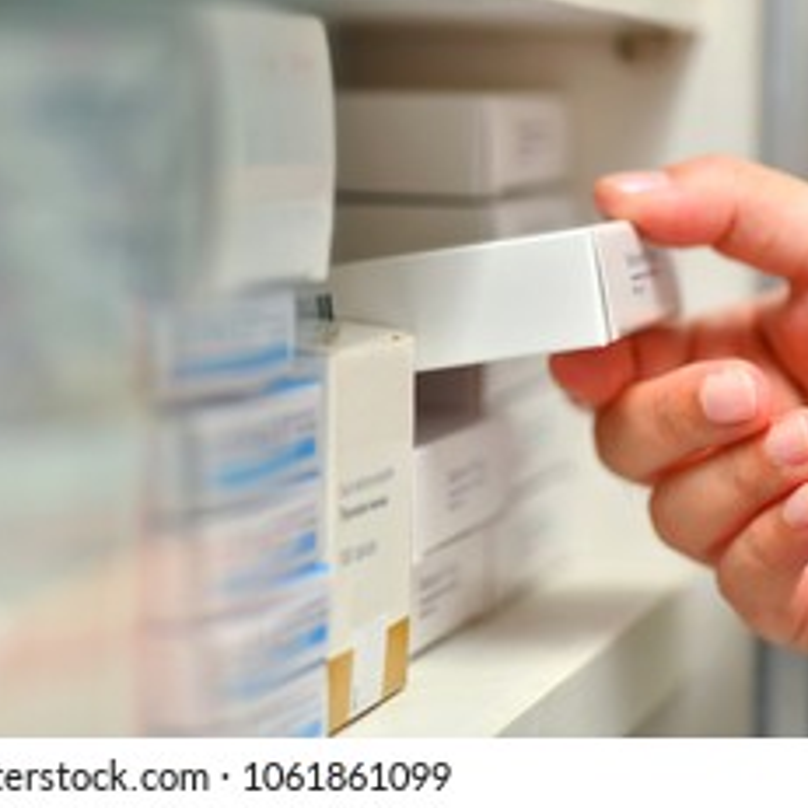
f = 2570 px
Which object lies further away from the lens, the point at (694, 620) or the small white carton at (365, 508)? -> the point at (694, 620)
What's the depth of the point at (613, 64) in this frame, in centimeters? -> 93.2 centimeters
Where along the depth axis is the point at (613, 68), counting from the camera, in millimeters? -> 932 millimeters
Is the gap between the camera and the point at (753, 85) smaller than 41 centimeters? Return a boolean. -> false
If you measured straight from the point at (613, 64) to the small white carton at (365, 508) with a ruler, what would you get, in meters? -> 0.289 meters
